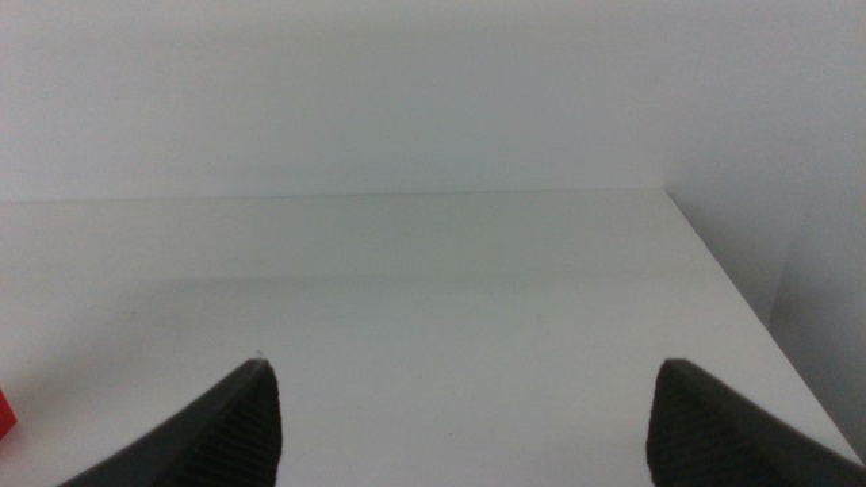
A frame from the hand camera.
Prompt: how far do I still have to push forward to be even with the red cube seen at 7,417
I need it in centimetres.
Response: The fingertips would draw even with the red cube seen at 7,417 after a forward move of 20.0 centimetres.

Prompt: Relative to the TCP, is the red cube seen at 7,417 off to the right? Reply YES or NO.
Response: NO

